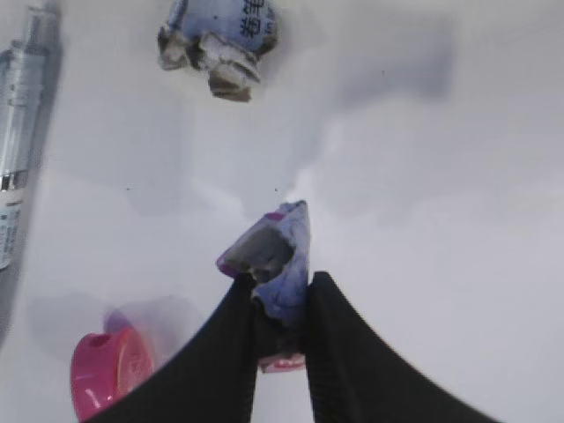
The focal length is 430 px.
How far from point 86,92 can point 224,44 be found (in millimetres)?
55

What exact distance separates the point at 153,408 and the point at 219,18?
0.369 ft

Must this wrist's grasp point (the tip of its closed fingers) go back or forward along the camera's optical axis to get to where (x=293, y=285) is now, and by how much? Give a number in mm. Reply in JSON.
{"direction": "back", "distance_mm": 18}

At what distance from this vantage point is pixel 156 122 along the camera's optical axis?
0.155 m

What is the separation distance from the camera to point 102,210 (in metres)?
0.167

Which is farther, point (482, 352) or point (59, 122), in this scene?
point (482, 352)

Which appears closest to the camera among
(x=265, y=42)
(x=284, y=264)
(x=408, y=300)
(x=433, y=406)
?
(x=433, y=406)

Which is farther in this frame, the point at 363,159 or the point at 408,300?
the point at 408,300

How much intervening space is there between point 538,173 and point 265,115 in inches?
4.24

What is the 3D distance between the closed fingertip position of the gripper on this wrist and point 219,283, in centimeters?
6.7

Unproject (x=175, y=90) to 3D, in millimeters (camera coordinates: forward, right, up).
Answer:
(150, -37, 36)

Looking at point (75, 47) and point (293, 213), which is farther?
point (75, 47)

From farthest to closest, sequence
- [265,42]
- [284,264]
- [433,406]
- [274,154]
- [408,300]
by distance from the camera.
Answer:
1. [408,300]
2. [274,154]
3. [265,42]
4. [284,264]
5. [433,406]

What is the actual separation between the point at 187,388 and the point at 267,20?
0.363 ft

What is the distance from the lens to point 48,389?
200 mm

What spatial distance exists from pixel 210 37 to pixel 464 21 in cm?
8.5

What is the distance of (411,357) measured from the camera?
200 mm

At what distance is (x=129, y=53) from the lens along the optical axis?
145mm

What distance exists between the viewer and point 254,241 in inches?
4.35

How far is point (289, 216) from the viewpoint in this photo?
0.385 ft

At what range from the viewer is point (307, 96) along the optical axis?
15.3cm

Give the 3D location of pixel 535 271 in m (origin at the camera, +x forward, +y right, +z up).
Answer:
(0.186, 0.107, -0.033)

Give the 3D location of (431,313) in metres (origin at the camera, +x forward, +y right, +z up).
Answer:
(0.192, 0.065, -0.052)

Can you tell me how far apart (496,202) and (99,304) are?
0.552 ft

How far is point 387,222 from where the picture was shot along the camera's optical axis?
6.86 inches

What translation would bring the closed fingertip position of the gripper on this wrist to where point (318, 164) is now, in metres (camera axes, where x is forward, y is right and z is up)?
(0.042, 0.014, 0.037)

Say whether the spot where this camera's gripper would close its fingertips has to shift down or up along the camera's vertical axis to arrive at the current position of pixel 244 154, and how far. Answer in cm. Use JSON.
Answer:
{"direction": "up", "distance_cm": 4.0}
